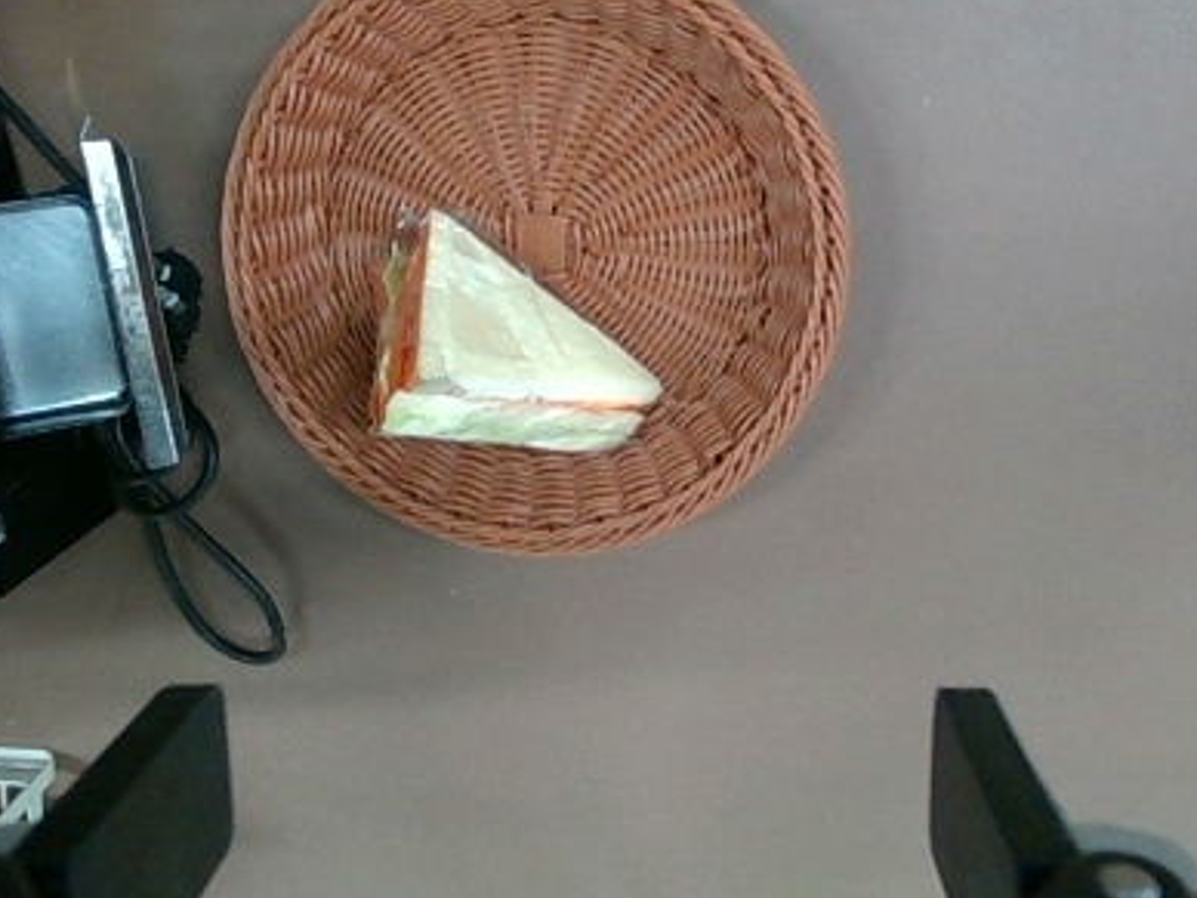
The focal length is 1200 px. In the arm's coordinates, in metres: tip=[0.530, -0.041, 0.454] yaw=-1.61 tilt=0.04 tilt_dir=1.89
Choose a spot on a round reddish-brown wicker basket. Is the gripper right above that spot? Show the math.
Round reddish-brown wicker basket: at (535, 229)
Spot straight below the gripper: (684, 269)
Gap right in the picture: about -0.073 m
Gap up in the picture: about 0.021 m
Picture right, in the arm's axes = (cos(yaw), sin(yaw)) = (cos(-1.61), sin(-1.61)) = (-0.039, -0.999)
Picture up, in the arm's axes = (-sin(yaw), cos(yaw)) = (0.999, -0.039)
Move = gap right * picture right + gap up * picture up = -0.073 * (-0.039, -0.999) + 0.021 * (0.999, -0.039) = (0.024, 0.072) m
Target = tip + move = (0.530, -0.041) + (0.024, 0.072) = (0.554, 0.031) m
Length of the move = sqrt(0.024^2 + 0.072^2) = 0.076 m
Lined up (within 0.02 m)? 0.076 >= 0.02, so no
